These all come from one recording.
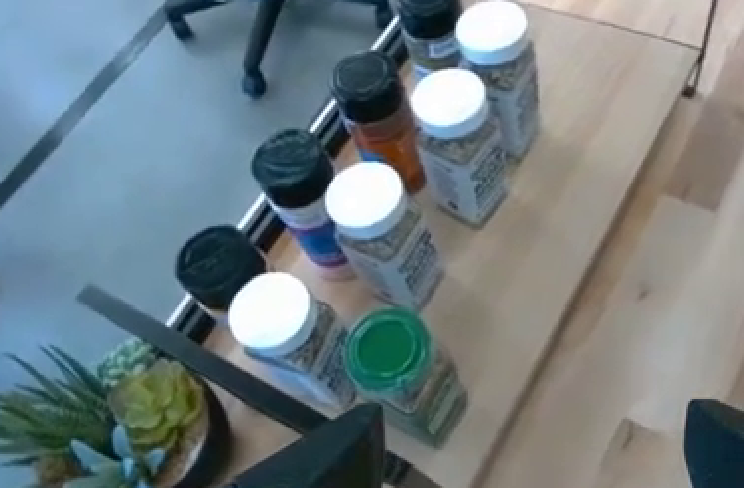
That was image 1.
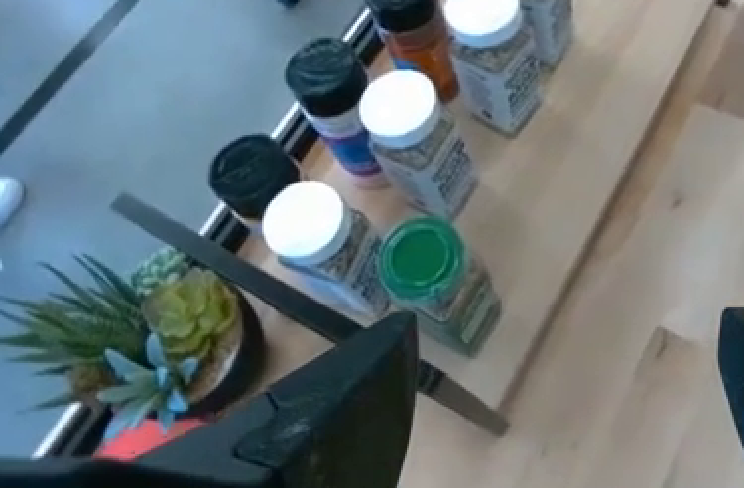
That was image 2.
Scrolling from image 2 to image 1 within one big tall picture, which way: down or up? Up.
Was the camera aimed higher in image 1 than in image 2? Yes.
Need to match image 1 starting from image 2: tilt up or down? Up.
